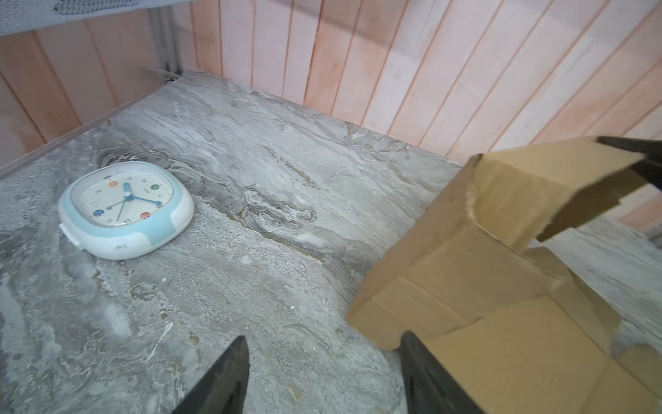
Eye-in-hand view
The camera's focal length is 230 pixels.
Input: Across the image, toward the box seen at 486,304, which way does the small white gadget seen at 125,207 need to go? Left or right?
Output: right
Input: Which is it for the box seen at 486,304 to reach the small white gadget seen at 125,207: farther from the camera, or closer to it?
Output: farther
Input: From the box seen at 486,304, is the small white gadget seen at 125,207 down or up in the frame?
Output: up
